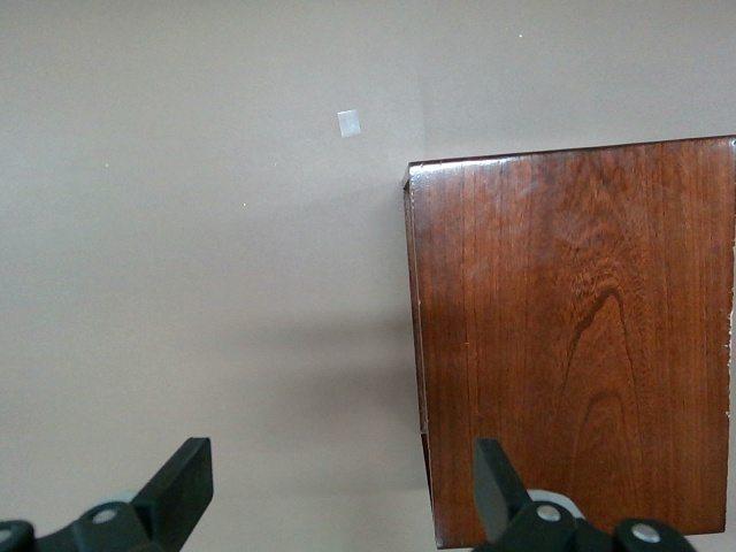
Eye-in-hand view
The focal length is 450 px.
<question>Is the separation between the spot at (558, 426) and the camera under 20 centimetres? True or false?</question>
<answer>false</answer>
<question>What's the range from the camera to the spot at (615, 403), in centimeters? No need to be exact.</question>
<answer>37 centimetres</answer>
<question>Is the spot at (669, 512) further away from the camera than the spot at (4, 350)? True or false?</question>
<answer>false</answer>
